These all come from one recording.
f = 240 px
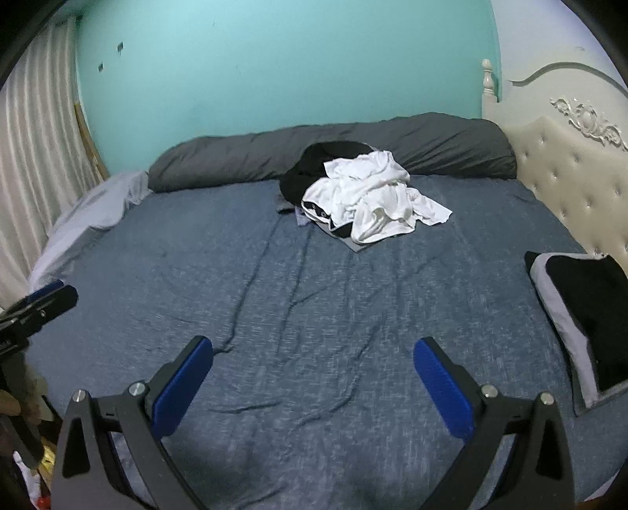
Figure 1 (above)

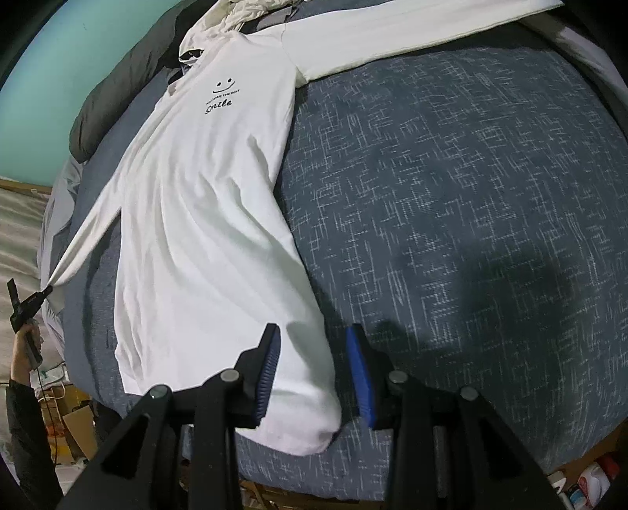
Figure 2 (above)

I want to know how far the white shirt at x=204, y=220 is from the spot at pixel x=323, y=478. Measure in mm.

250

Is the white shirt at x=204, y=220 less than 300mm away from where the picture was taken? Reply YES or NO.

YES

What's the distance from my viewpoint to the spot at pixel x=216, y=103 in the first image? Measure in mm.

1029

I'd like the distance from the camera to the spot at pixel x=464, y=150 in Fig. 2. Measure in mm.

124

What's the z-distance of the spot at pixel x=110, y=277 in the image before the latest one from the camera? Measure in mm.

635

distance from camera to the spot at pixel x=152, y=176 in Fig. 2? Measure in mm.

289

